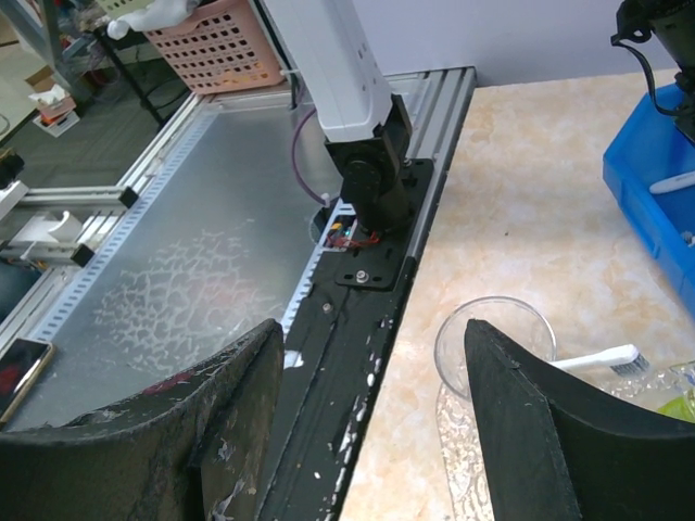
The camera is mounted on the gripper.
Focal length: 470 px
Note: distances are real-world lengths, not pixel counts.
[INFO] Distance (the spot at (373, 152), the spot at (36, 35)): 3691 millimeters
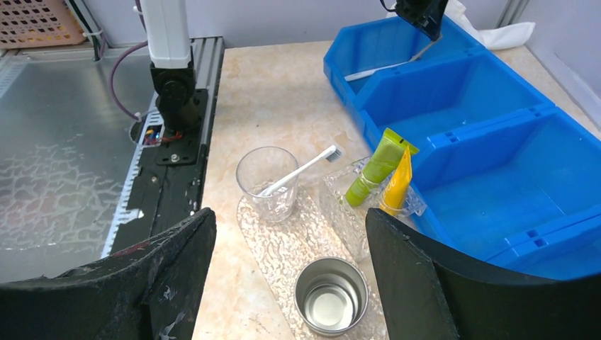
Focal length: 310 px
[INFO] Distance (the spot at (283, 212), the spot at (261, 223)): 41 millimeters
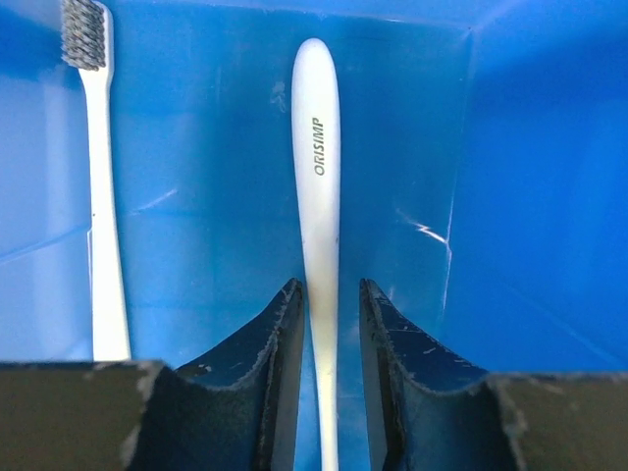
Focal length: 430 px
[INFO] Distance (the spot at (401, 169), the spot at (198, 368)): 99 millimeters
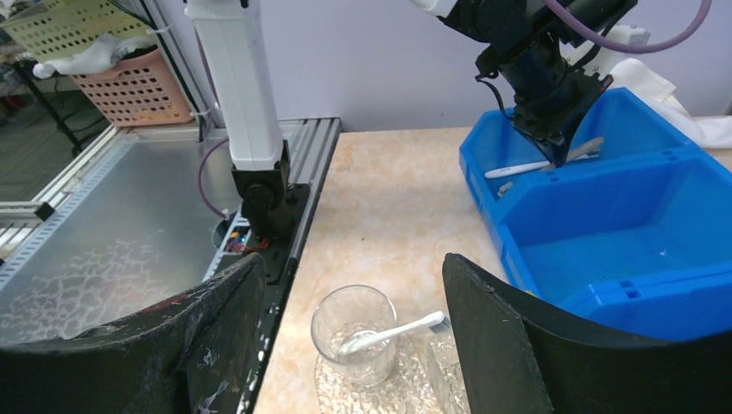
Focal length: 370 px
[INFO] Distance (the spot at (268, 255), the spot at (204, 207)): 186 millimeters
